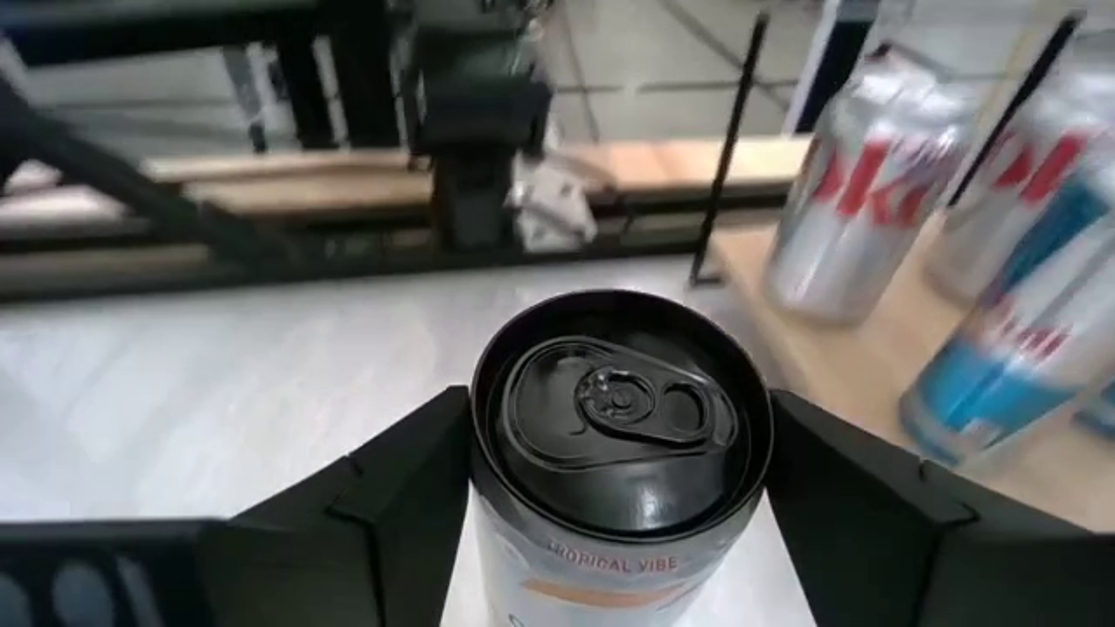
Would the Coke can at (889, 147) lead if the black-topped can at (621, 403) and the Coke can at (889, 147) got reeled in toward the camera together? no
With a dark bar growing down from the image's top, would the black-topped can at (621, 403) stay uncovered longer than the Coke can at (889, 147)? yes
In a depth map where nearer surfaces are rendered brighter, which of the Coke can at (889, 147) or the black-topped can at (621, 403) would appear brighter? the black-topped can
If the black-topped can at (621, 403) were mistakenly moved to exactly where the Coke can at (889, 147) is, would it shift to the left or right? right
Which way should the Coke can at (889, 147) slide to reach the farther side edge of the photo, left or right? left
